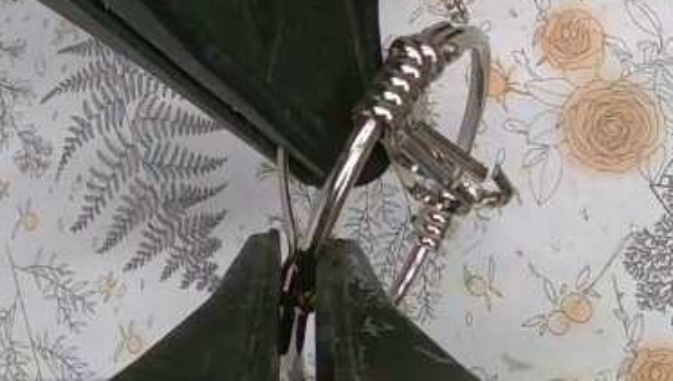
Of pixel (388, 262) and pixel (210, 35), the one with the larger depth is pixel (388, 262).
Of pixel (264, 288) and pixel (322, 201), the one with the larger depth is pixel (322, 201).
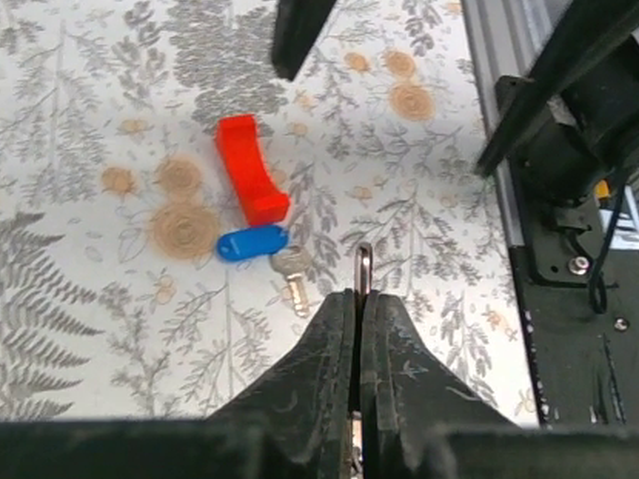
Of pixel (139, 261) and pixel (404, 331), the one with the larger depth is pixel (139, 261).
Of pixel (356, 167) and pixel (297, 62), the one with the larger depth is pixel (356, 167).
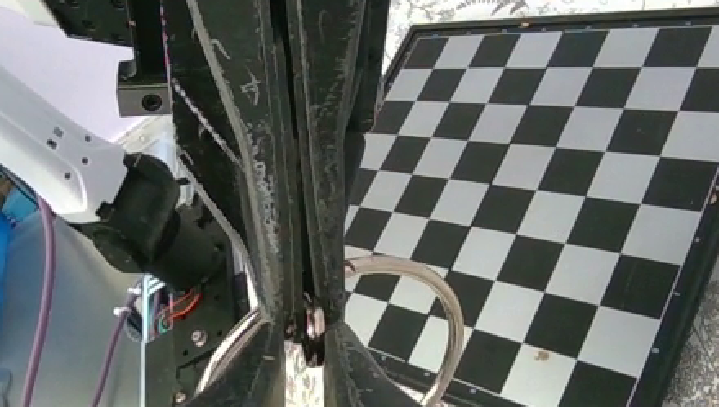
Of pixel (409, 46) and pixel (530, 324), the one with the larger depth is pixel (409, 46).
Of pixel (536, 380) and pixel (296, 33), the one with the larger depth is pixel (536, 380).
